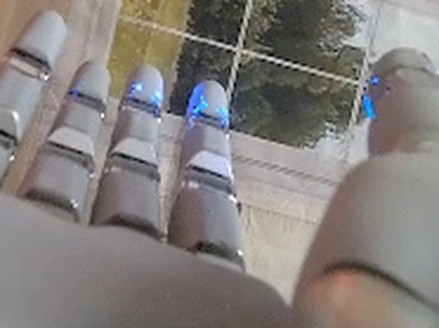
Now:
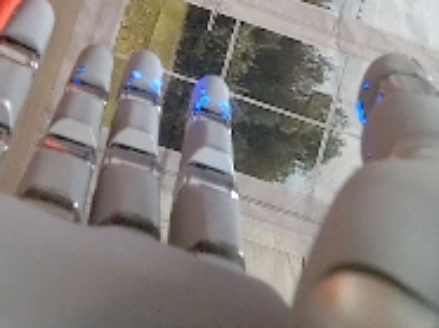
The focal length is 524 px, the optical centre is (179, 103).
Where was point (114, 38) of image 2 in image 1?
[120, 0]
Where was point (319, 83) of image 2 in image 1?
[350, 36]
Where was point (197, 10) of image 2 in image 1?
out of view
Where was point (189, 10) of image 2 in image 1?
out of view
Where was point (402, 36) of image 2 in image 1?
out of view
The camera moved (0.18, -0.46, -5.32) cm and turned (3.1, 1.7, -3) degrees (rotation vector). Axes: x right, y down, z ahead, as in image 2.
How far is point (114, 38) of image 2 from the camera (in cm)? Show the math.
Same point in image 1: (120, 0)
Lens distortion: small, but non-square pixels can throw off triangulation
Depth by eye ≈ 58.4 cm
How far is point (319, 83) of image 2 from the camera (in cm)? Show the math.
Same point in image 1: (350, 36)
Lens distortion: small, but non-square pixels can throw off triangulation
Depth by eye ≈ 59.4 cm
